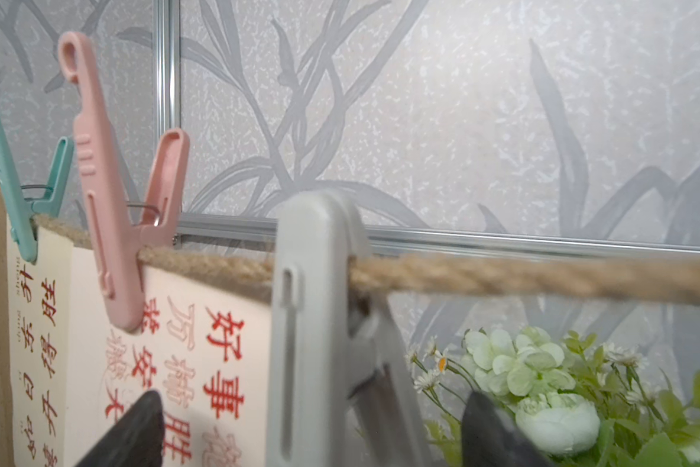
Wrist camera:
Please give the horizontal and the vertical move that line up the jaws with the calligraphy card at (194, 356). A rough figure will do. 3 centimeters left / 0 centimeters up.
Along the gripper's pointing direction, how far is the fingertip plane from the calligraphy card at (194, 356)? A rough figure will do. 1 centimeter.
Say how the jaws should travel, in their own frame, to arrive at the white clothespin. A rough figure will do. 0 centimeters right / 4 centimeters up / 2 centimeters back.
